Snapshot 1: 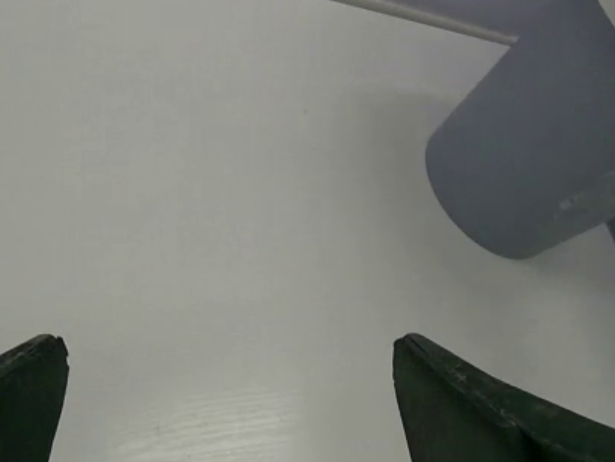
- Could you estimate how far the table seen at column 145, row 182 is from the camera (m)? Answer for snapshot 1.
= 0.495
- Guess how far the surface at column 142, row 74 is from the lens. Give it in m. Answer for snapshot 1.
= 0.553
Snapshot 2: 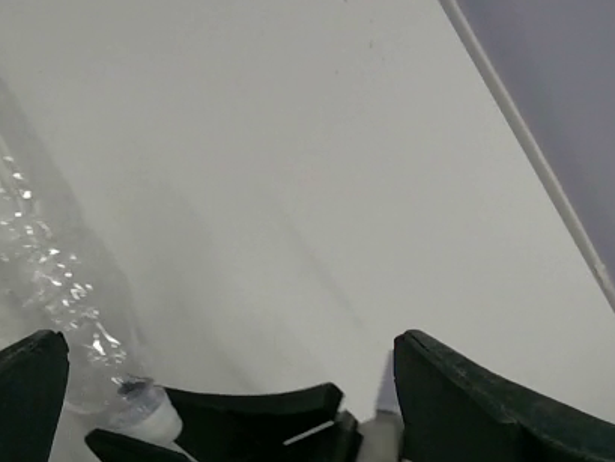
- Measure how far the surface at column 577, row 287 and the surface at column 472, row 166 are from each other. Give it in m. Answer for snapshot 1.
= 0.227
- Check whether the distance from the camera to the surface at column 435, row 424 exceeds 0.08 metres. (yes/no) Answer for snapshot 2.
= yes
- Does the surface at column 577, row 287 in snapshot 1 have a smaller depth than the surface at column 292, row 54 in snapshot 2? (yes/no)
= no
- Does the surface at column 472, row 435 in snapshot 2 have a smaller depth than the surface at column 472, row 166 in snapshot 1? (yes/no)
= yes
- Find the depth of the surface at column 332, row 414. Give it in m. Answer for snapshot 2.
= 0.292
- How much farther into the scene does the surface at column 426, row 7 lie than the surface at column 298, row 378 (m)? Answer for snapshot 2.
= 0.199
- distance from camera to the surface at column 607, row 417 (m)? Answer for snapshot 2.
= 0.745
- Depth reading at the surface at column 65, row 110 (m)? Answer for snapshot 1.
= 0.489
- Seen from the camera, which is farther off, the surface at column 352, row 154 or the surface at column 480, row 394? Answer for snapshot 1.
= surface at column 352, row 154
